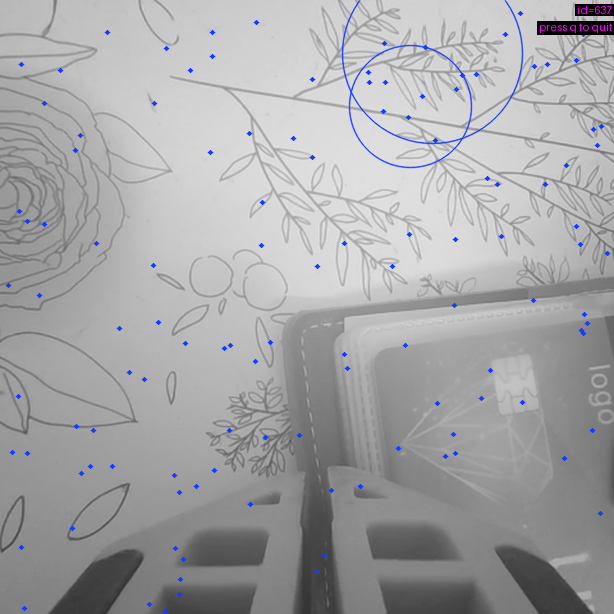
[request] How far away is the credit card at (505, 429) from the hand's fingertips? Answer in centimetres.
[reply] 3.8
